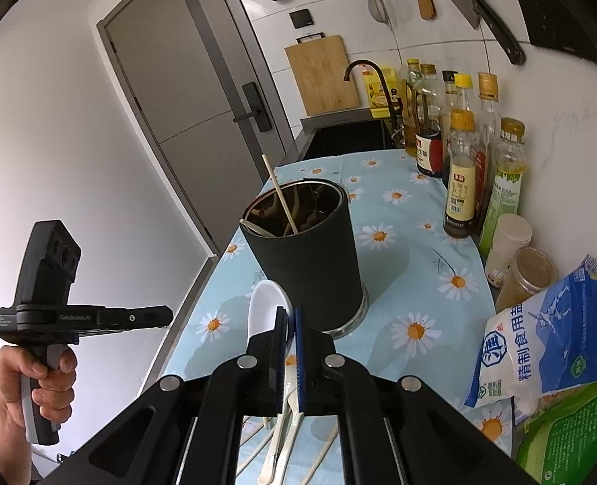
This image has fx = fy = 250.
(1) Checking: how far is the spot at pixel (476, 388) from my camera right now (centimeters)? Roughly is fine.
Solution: 18 cm
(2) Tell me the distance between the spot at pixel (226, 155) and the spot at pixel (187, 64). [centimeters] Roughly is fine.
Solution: 61 cm
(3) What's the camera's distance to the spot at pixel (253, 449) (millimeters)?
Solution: 199 mm
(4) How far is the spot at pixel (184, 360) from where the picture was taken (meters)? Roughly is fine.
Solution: 0.31 m
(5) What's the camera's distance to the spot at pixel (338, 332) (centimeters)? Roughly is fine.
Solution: 29 cm
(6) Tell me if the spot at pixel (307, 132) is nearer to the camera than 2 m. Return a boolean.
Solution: true
